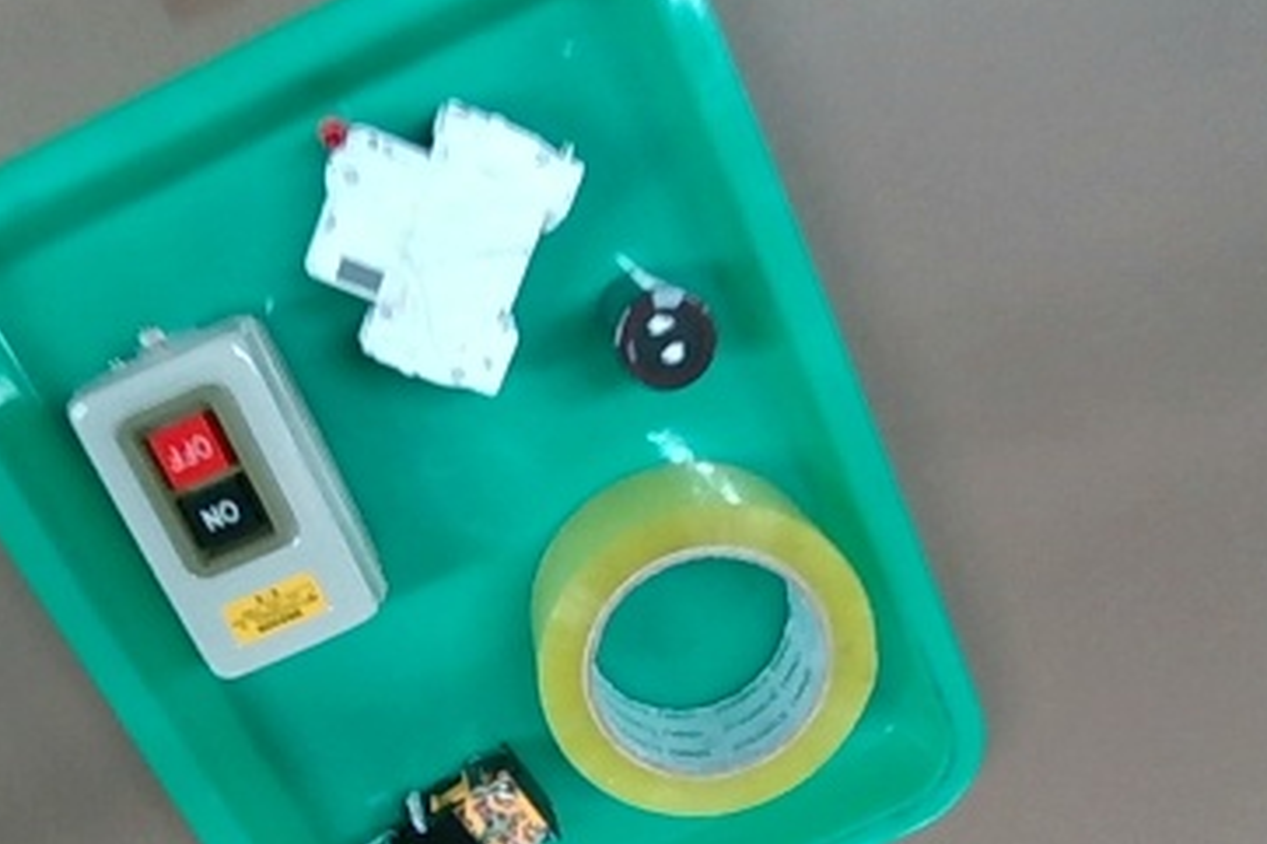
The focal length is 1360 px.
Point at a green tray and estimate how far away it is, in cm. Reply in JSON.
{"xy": [162, 211], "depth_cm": 40.7}
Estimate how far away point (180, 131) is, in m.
0.38
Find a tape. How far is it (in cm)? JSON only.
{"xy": [740, 751], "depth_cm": 45.9}
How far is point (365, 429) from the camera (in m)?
0.44
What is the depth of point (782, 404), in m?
0.45
